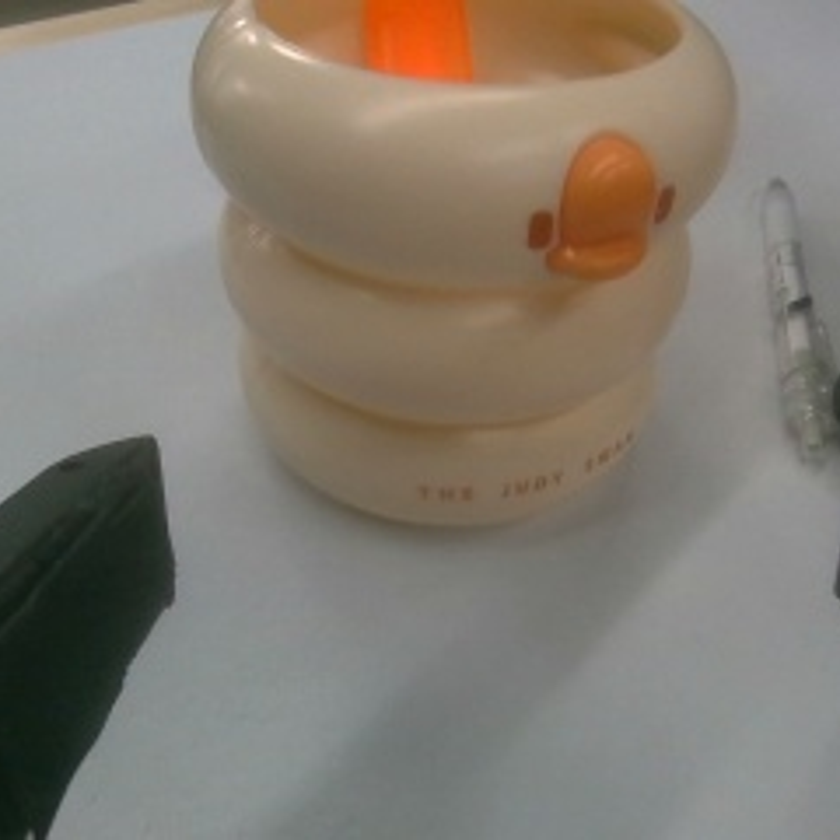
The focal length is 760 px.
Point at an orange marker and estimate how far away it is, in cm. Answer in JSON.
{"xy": [418, 40], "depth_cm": 16.3}
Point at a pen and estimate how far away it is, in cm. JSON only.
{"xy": [803, 348], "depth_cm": 22.3}
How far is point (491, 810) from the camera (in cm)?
13.8
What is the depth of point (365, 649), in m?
0.159
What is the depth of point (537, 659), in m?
0.159
